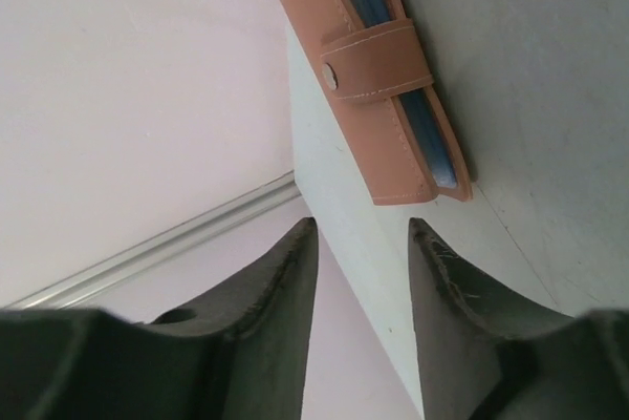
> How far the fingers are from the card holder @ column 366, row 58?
5 cm
